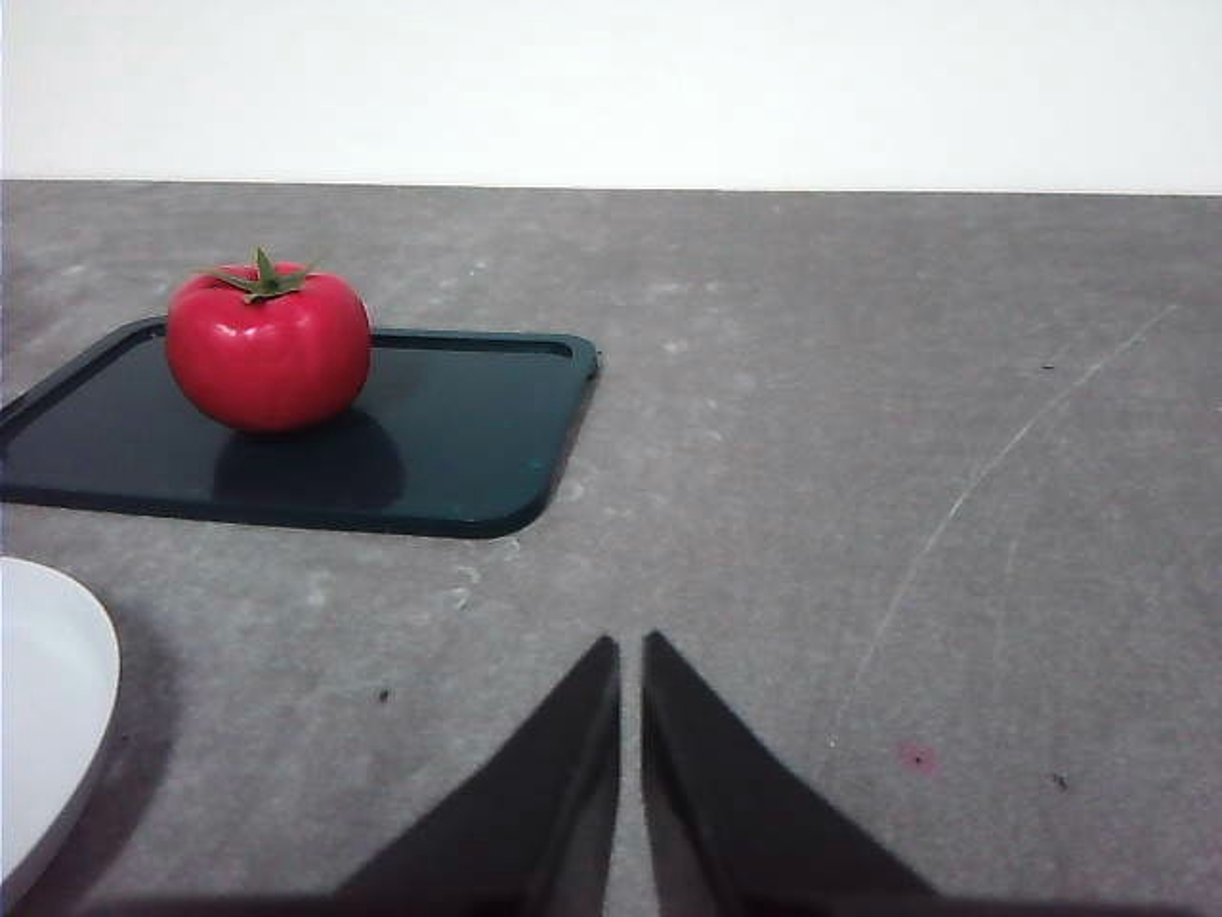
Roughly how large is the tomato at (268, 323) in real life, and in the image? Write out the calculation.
True size ~ 7.6 cm
Opposite edges: (268, 258), (268, 430)
Size in pixels = 430 - 258 = 172 px
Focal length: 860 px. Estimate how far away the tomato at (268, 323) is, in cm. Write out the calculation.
Depth = focal length * true size / size in pixels = 860 * 7.6 / 172 = 38.0 cm
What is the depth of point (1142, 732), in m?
0.250
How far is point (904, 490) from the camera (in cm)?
35.1
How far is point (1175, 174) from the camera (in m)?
0.644
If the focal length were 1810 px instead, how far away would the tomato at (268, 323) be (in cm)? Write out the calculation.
Depth = focal length * true size / size in pixels = 1810 * 7.6 / 172 = 80.0 cm
